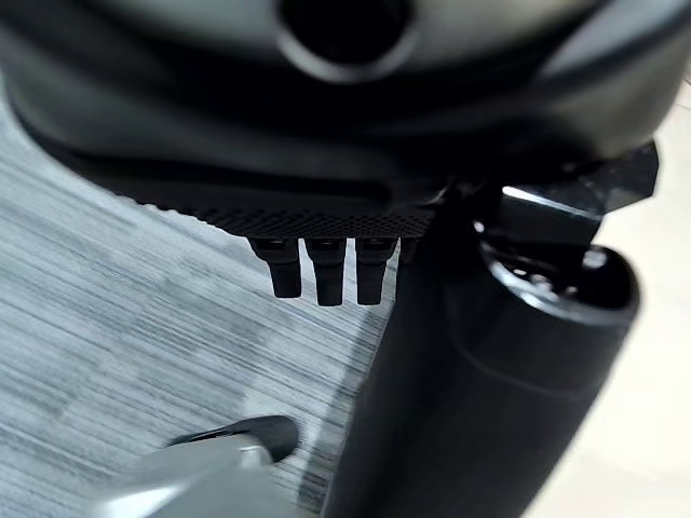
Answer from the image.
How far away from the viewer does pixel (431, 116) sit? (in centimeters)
Its depth is about 5.3 centimeters.
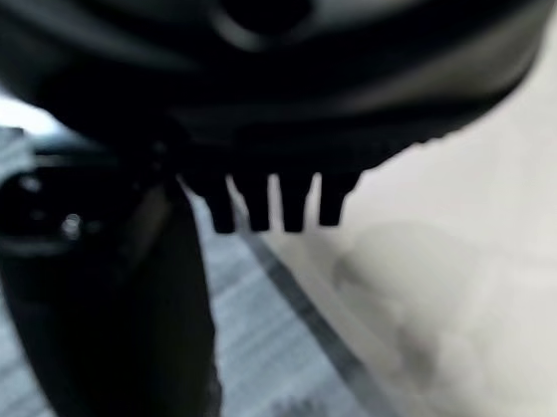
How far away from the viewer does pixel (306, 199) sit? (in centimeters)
Its depth is about 10.8 centimeters.
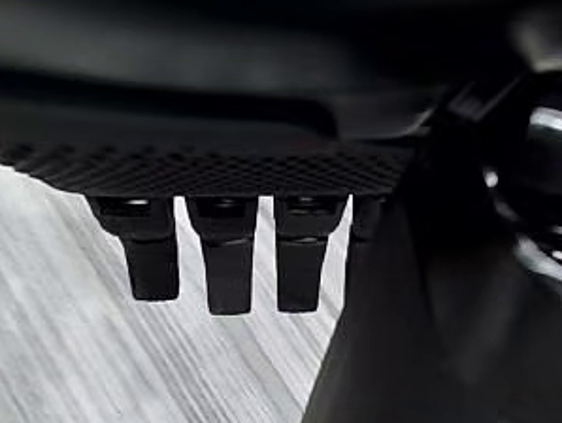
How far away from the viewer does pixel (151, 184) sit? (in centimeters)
Its depth is about 9.3 centimeters.
